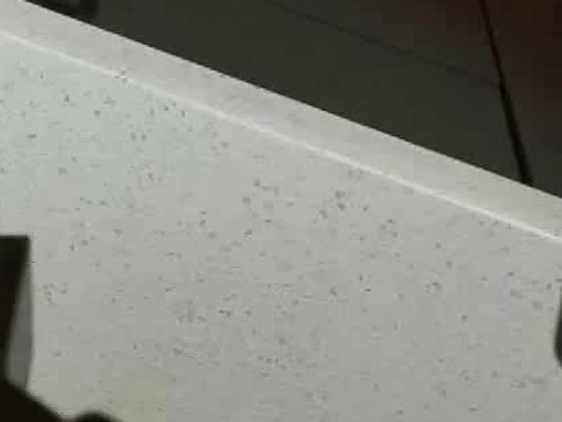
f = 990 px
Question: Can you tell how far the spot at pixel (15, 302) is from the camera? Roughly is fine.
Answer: 0.13m

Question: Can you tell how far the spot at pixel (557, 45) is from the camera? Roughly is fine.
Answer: 0.73m

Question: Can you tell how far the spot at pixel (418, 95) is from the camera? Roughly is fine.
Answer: 0.57m

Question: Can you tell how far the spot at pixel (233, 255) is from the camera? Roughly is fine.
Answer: 0.48m

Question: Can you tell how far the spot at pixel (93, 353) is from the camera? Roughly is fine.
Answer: 0.53m

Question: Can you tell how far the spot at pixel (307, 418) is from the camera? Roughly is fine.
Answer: 0.54m

